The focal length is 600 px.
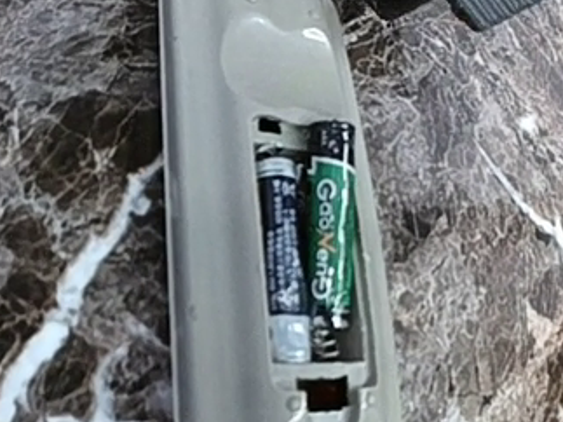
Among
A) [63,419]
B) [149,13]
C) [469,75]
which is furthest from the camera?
[469,75]

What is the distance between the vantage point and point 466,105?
0.201m

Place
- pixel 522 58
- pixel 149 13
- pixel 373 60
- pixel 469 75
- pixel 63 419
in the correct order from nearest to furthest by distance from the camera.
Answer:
pixel 63 419
pixel 149 13
pixel 373 60
pixel 469 75
pixel 522 58

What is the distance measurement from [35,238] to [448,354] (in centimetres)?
11.0

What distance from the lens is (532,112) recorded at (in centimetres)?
22.3

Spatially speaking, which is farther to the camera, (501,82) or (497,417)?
(501,82)

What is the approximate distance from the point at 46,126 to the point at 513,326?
143 mm

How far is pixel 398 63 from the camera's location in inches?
7.48

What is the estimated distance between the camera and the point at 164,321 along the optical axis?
4.77 inches

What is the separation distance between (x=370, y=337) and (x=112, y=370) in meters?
0.052

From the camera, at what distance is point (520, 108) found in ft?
0.719

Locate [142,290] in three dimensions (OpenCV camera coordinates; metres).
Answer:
(-0.029, 0.016, 0.121)

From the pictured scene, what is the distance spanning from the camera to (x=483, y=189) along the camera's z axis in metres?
0.189

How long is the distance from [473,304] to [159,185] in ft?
0.316

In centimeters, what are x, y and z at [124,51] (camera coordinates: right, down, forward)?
(-3.8, -4.0, 14.1)

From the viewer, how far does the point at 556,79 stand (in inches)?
9.70

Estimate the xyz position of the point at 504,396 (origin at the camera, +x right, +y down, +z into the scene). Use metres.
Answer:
(0.067, 0.052, 0.163)

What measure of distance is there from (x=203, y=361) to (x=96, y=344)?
0.078ft

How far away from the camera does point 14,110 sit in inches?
4.78

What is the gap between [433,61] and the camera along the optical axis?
0.200m

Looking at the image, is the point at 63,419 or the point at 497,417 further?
the point at 497,417

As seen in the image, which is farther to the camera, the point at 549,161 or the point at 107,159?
the point at 549,161

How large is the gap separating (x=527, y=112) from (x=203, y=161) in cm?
15.4
